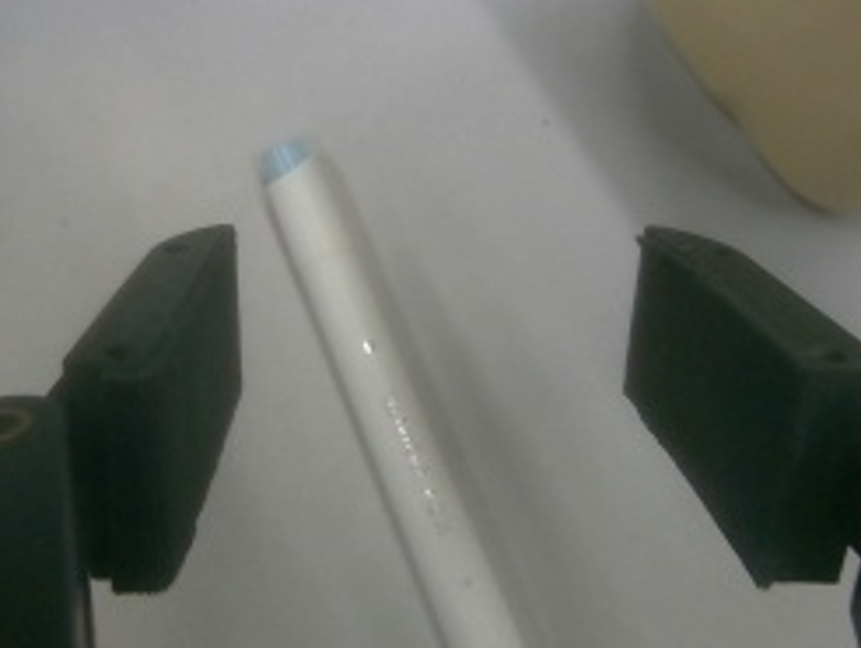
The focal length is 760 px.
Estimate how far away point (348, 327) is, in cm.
15.4
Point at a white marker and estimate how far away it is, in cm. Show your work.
Position in the image: (446, 555)
Endpoints: (350, 416), (412, 391)
Size in pixels = sqrt((412 - 350)^2 + (416 - 391)^2) = 67 px
Actual size ≈ 1.4 cm
Depth = focal length * actual size / size in pixels = 760 * 1.4 / 67 = 15.9 cm
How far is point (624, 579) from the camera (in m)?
0.150
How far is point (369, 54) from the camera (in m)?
0.182
